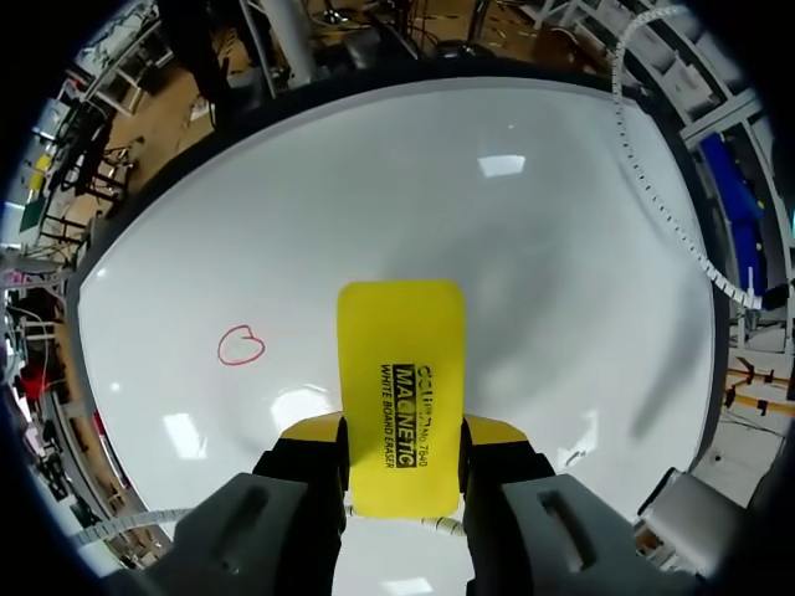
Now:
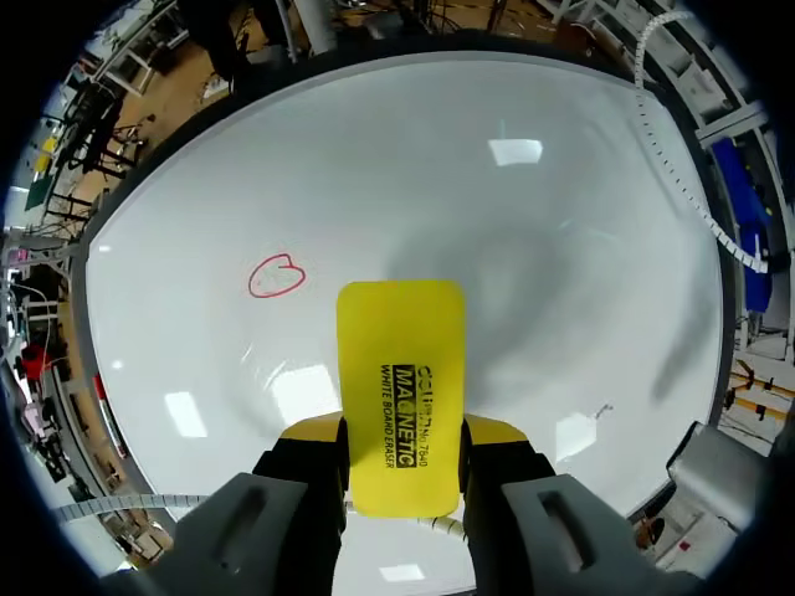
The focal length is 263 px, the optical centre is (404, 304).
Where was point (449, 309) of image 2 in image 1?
moved
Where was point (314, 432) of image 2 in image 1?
on the gripper
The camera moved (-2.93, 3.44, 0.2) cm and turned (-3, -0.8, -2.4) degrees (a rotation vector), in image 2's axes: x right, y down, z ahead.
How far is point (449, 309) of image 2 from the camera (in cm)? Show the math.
Same point in image 1: it moved, so can't triangulate
Estimated depth: about 8.8 cm
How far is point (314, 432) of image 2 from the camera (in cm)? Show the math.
Same point in image 1: it moves with the camera, so can't triangulate
Estimated depth: about 7.9 cm
